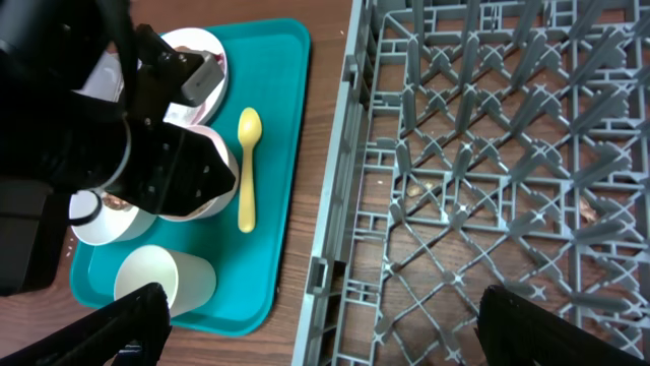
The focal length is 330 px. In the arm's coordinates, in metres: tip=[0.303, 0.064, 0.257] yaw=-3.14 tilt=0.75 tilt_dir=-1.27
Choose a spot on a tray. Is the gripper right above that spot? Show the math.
Tray: at (287, 102)
Spot straight below the gripper: (389, 283)
Offset right in the picture ≈ -0.121 m
Offset up in the picture ≈ 0.225 m
Picture right, in the arm's axes = (cos(yaw), sin(yaw)) = (cos(-3.14), sin(-3.14)) = (-1.000, -0.002)
Picture up, in the arm's axes = (-sin(yaw), cos(yaw)) = (0.002, -1.000)
Move = offset right · picture right + offset up · picture up = -0.121 · (-1.000, -0.002) + 0.225 · (0.002, -1.000) = (0.121, -0.225) m
New position = tip + move = (0.303, 0.064) + (0.121, -0.225) = (0.424, -0.161) m
Length of the move = √(0.121² + (-0.225)²) = 0.255 m
Lined up (within 0.02 m)? 0.255 ≥ 0.02, so no
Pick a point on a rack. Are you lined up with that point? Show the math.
Rack: at (356, 121)
Spot straight below the gripper: (389, 283)
Offset right in the picture ≈ -0.021 m
Offset up in the picture ≈ 0.157 m
Picture right, in the arm's axes = (cos(yaw), sin(yaw)) = (cos(-3.14), sin(-3.14)) = (-1.000, -0.002)
Picture up, in the arm's axes = (-sin(yaw), cos(yaw)) = (0.002, -1.000)
Move = offset right · picture right + offset up · picture up = -0.021 · (-1.000, -0.002) + 0.157 · (0.002, -1.000) = (0.021, -0.157) m
New position = tip + move = (0.303, 0.064) + (0.021, -0.157) = (0.324, -0.093) m
Length of the move = √(0.021² + (-0.157)²) = 0.158 m
Lined up (within 0.02 m)? 0.158 ≥ 0.02, so no
